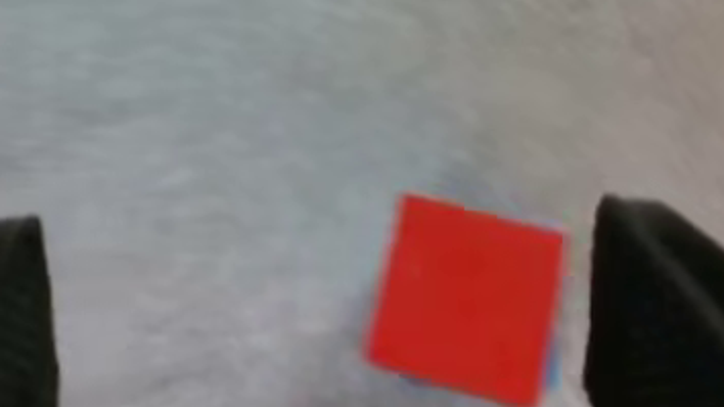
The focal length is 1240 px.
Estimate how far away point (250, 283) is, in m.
0.366
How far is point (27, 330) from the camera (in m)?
0.103
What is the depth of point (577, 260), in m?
0.356
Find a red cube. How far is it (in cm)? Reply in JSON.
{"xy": [465, 301], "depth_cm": 28.1}
